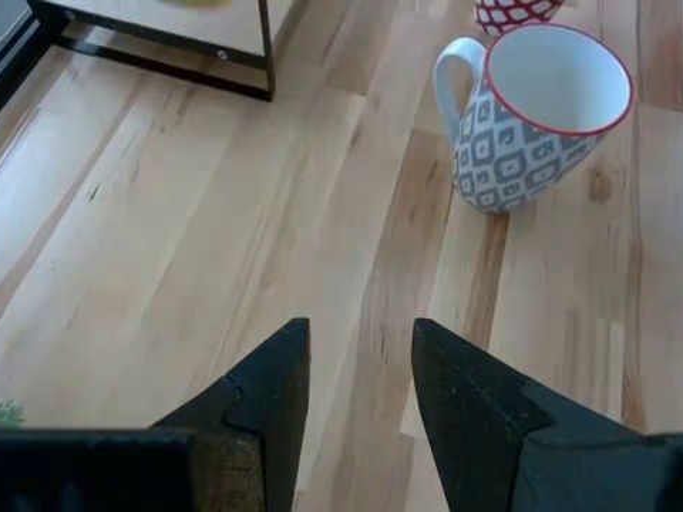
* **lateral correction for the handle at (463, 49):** right
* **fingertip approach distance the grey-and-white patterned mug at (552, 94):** 22.1 cm
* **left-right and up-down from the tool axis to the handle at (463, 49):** 7.3 cm right, 8.1 cm up
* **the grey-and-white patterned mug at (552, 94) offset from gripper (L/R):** 13.6 cm right
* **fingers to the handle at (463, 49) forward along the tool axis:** 21.2 cm
